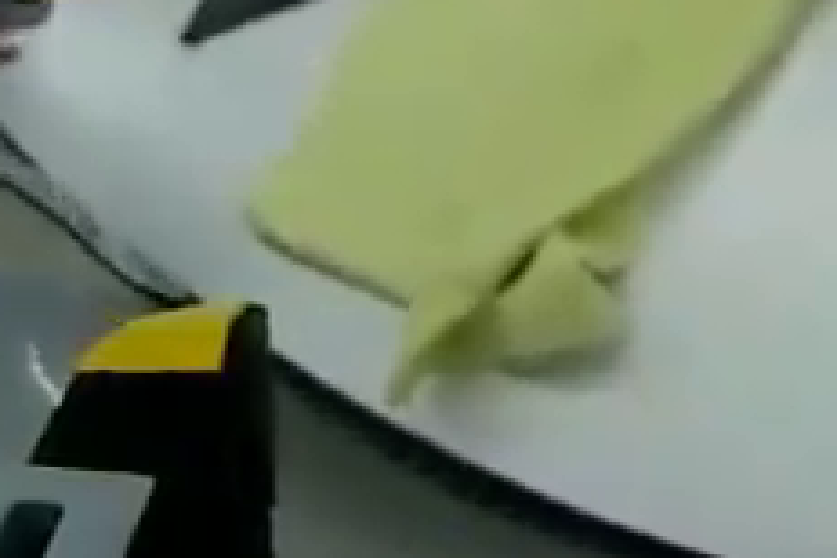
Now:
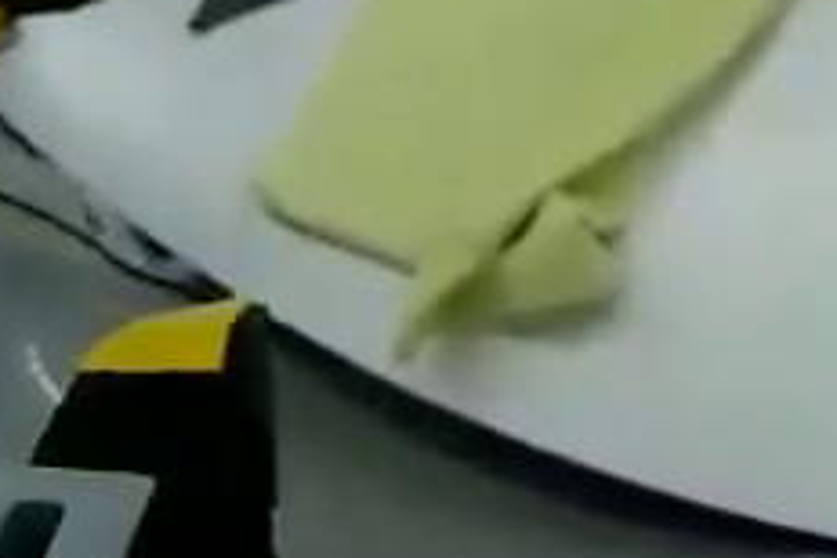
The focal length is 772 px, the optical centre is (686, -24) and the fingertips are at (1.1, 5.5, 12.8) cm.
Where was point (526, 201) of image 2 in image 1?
[524, 240]
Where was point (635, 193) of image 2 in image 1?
[638, 232]
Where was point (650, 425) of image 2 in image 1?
[651, 471]
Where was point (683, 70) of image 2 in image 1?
[687, 102]
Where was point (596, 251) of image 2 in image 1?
[596, 294]
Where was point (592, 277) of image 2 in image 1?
[592, 322]
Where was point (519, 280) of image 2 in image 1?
[517, 324]
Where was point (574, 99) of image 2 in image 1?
[574, 126]
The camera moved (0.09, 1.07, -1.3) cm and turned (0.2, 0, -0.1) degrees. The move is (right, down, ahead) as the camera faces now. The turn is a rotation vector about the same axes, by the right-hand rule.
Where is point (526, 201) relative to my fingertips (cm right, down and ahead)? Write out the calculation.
Match in image 1: (524, 240)
Lens distortion: too large to triangulate
Depth by eye: about 26.3 cm
Right of the camera: about -5.7 cm
Down from the camera: about 8.0 cm
From the fingertips = (right, down, depth) - fingertips = (-5.7, 8.0, 26.3) - (1.1, 5.5, 12.8) = (-6.8, 2.5, 13.5) cm
Between the fingers? no
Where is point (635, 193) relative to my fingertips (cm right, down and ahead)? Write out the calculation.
Match in image 1: (638, 232)
Lens distortion: small
Corrected for the turn = (638, 232) rotated by (-0.2, 0, 0.1) degrees = (637, 235)
Parallax in y = 235 - 193 = 42 px
Pixels from centre = 235 - (-24) = 259 px
Depth = (focal length * move down - pixels from centre * move ahead) / parallax = (772 * 1.07 - 259 * (-1.3)) / 42 = (826.04 - (-336.7)) / 42 = 1162.74 / 42 = 27.7 cm
Right of the camera: about -1.9 cm
Down from the camera: about 8.0 cm
From the fingertips = (right, down, depth) - fingertips = (-1.9, 8.0, 27.7) - (1.1, 5.5, 12.8) = (-3.0, 2.5, 14.9) cm
Between the fingers? no
